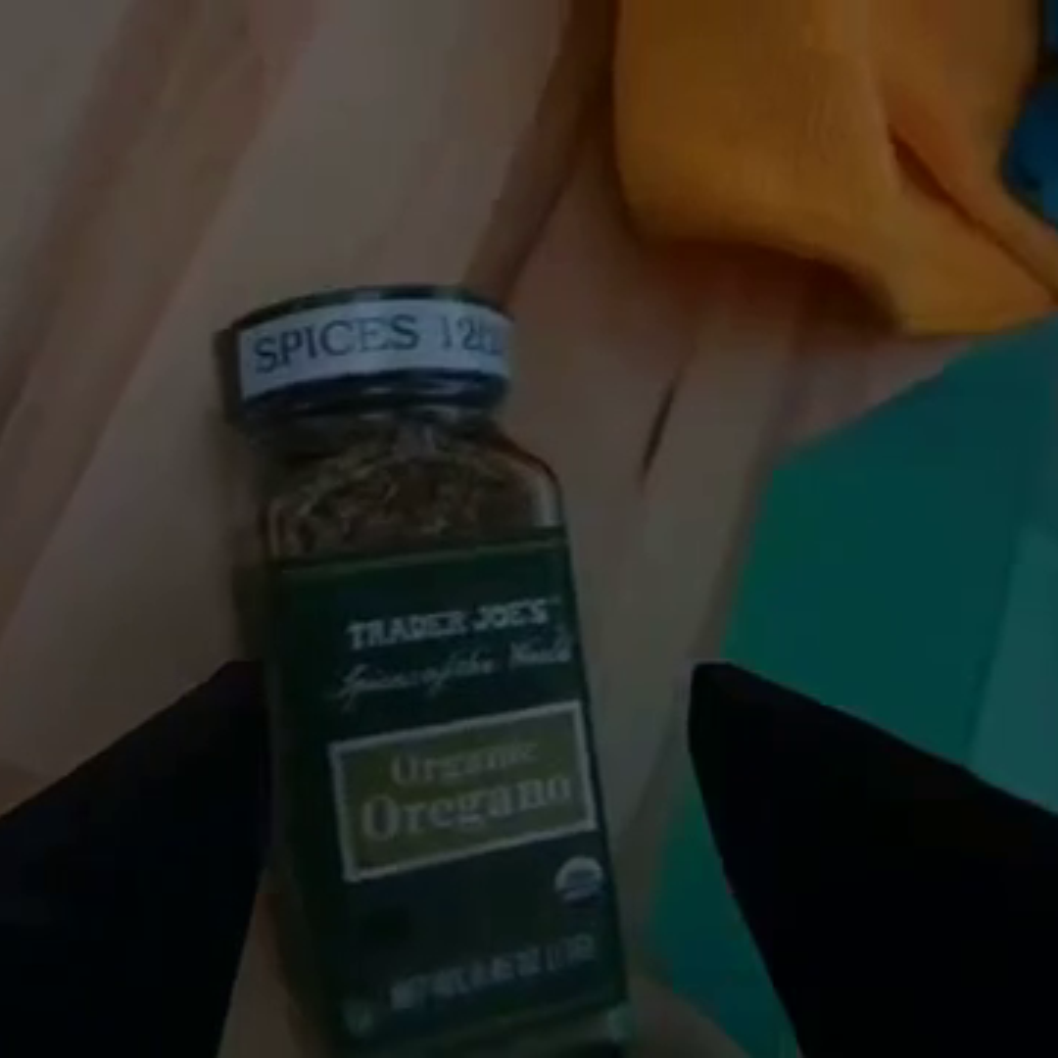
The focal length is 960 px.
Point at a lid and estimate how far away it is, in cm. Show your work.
Position in the image: (401, 342)
Edge pixels: (225, 356), (510, 339)
Span in the image = √((510 - 225)² + (356 - 339)²) = 286 px
Actual span ≈ 3.9 cm
Depth = focal length × actual span / span in the image = 960 × 3.9 / 286 = 13.1 cm
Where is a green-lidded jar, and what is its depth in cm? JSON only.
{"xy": [439, 862], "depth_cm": 11.1}
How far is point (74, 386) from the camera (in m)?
0.151
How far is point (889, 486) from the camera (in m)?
0.158
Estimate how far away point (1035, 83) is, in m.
0.199
